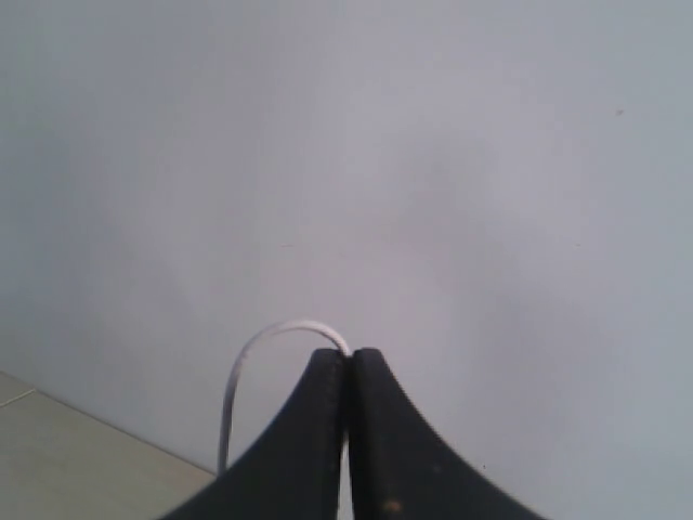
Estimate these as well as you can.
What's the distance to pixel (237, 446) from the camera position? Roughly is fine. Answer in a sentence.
I'd say 73 cm.
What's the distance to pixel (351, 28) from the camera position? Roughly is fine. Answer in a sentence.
I'd say 49 cm.
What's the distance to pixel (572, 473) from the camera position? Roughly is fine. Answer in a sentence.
I'd say 51 cm.
